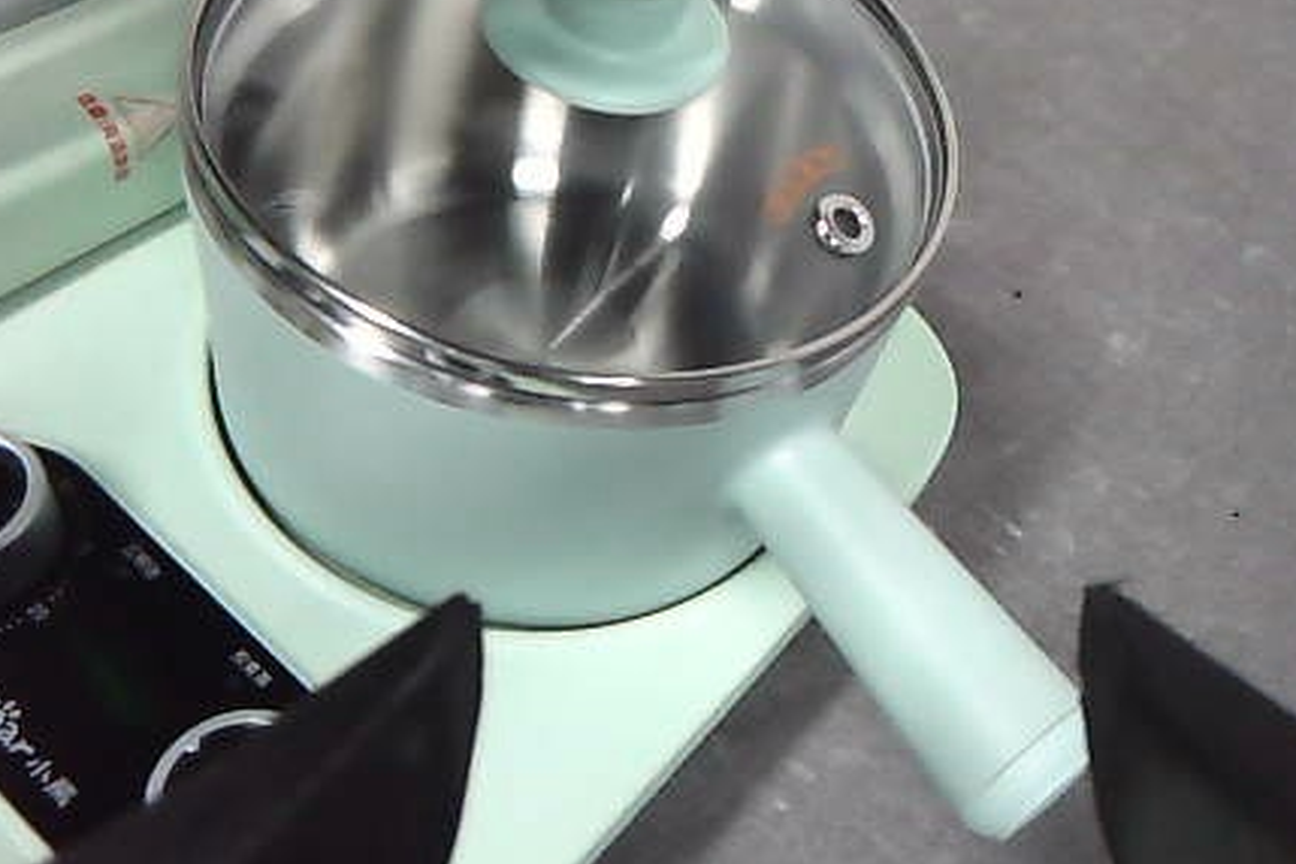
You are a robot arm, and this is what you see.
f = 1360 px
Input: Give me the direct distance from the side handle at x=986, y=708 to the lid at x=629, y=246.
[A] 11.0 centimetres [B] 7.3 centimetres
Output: A
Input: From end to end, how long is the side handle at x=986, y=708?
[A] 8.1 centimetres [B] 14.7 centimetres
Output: A
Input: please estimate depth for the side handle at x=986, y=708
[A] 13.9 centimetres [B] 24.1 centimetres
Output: B
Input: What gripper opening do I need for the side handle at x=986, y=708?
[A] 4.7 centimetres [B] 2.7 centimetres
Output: B
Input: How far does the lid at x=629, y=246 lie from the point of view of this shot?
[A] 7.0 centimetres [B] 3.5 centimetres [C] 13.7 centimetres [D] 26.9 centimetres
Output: D
